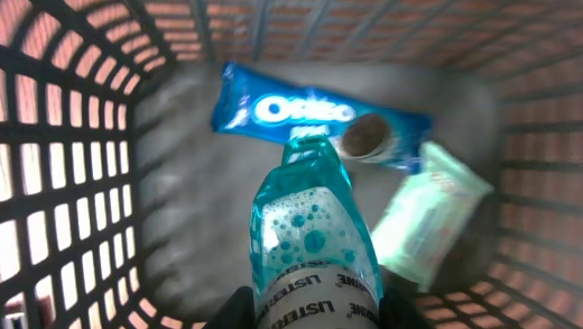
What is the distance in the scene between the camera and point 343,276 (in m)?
0.086

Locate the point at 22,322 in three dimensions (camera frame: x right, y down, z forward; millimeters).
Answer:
(-129, 76, 178)

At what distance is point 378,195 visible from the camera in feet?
1.170

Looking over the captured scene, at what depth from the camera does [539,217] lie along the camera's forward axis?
1.062ft

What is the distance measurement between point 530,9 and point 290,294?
0.242 meters

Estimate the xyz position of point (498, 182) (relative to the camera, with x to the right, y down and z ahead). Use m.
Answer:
(0.219, 0.019, 0.372)

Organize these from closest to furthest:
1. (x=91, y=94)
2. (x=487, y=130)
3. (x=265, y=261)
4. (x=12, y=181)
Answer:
(x=265, y=261), (x=12, y=181), (x=91, y=94), (x=487, y=130)

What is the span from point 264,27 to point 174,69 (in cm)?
11.2

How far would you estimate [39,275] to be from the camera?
0.626 feet

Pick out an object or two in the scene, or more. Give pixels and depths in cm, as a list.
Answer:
- blue mouthwash bottle (308, 240): 9.9 cm
- pale green packet (432, 229): 34.3 cm
- blue biscuit pack (287, 111): 32.0 cm

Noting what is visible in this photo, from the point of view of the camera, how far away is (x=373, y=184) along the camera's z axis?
1.167 feet

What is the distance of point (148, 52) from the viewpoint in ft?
0.904

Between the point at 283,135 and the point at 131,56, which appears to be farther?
the point at 283,135

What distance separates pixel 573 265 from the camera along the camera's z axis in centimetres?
28.6

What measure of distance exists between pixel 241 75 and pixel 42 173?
0.167 metres

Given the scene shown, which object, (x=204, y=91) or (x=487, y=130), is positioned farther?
(x=487, y=130)

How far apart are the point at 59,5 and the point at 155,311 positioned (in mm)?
243

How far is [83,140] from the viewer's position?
0.241m
